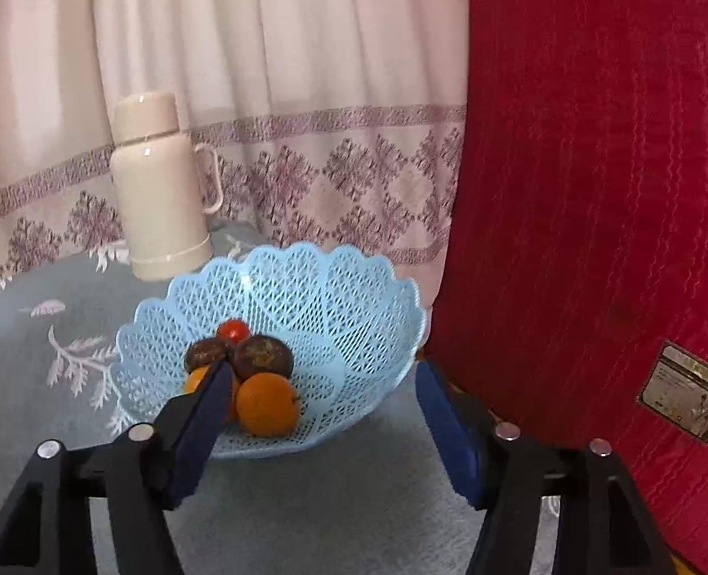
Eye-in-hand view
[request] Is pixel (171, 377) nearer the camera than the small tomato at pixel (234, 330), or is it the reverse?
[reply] Going with pixel (171, 377).
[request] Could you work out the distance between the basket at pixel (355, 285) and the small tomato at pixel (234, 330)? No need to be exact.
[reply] My estimate is 11 centimeters.
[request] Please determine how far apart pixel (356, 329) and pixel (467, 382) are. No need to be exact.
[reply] About 97 centimeters apart.
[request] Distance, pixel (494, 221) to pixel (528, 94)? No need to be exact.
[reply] Roughly 39 centimeters.
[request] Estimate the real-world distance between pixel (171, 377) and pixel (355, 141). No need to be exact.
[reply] 66 centimeters
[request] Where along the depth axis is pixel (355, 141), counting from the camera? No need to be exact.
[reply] Maybe 73 centimeters.
